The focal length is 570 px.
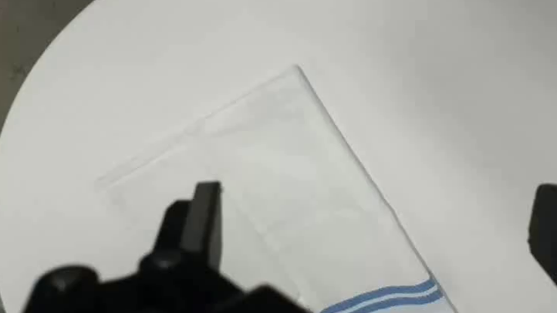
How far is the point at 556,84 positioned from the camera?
0.456 m

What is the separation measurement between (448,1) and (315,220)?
0.241m

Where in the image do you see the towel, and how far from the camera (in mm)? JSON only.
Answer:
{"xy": [305, 183], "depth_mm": 552}

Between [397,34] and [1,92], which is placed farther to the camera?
[1,92]

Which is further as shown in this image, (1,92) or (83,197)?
(1,92)

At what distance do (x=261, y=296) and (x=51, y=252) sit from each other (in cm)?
65.0

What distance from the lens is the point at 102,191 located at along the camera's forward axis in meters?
0.619

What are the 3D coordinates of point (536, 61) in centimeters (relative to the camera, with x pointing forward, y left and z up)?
(45.2, -20.5, 7.6)

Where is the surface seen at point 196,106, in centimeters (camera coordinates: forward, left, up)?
(54.6, 8.0, 4.9)

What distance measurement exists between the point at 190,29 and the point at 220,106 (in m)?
0.078

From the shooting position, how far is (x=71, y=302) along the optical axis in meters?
0.099

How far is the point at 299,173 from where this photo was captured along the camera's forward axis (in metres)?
0.549

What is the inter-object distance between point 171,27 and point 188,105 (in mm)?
77

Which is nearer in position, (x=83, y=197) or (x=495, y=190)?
(x=495, y=190)

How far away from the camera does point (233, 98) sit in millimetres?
534

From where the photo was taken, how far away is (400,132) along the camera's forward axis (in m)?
0.507

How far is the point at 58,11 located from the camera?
138.4cm

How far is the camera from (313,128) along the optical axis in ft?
1.728
